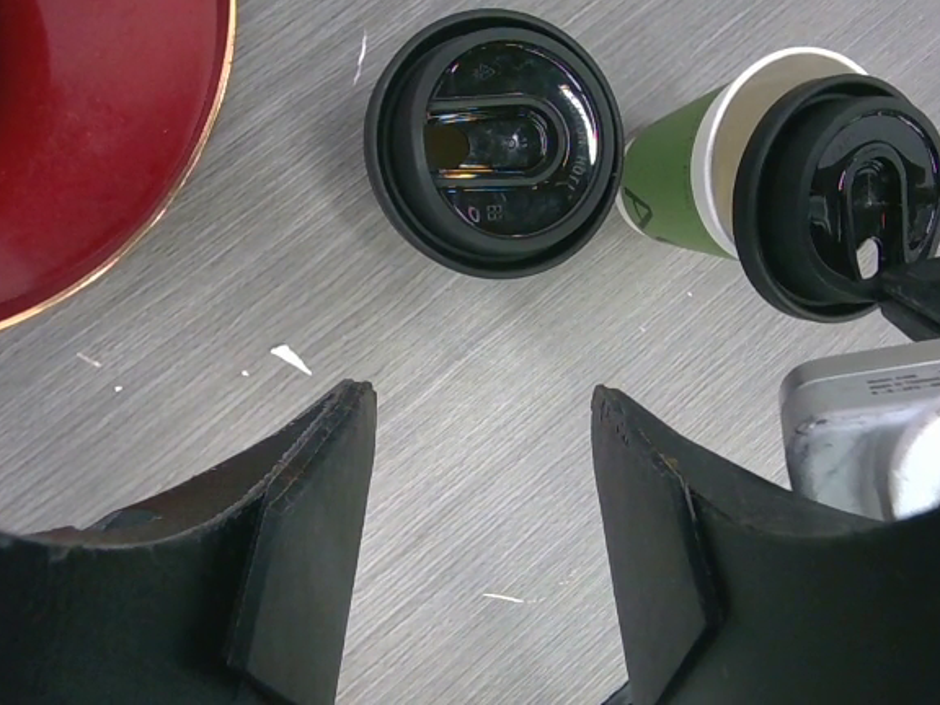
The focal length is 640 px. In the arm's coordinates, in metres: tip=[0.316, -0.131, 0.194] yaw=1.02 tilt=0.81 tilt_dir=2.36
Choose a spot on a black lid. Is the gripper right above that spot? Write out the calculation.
Black lid: pixel (492, 134)
Where the gripper would land: (399, 320)
Offset right in the picture: about 0.017 m
Offset up in the picture: about 0.072 m
Picture right, in the arm's axes = (cos(yaw), sin(yaw)) = (cos(1.02), sin(1.02)) = (0.523, 0.852)
Picture up, in the arm's axes = (-sin(yaw), cos(yaw)) = (-0.852, 0.523)
Move = offset right * picture right + offset up * picture up = 0.017 * (0.523, 0.852) + 0.072 * (-0.852, 0.523) = (-0.052, 0.052) m
Goal = tip + move = (0.316, -0.131) + (-0.052, 0.052) = (0.264, -0.079) m
Distance to move = sqrt((-0.052)^2 + 0.052^2) = 0.074 m
Lined up (within 0.02 m)? 0.074 >= 0.02, so no
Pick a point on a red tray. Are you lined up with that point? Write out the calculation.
Red tray: pixel (111, 12)
Where the gripper would land: (399, 320)
Offset right in the picture: about -0.123 m
Offset up in the picture: about 0.137 m
Picture right, in the arm's axes = (cos(yaw), sin(yaw)) = (cos(1.02), sin(1.02)) = (0.523, 0.852)
Picture up, in the arm's axes = (-sin(yaw), cos(yaw)) = (-0.852, 0.523)
Move = offset right * picture right + offset up * picture up = -0.123 * (0.523, 0.852) + 0.137 * (-0.852, 0.523) = (-0.181, -0.033) m
Goal = tip + move = (0.316, -0.131) + (-0.181, -0.033) = (0.135, -0.164) m
Distance to move = sqrt((-0.181)^2 + (-0.033)^2) = 0.184 m
Lined up (within 0.02 m)? 0.184 >= 0.02, so no
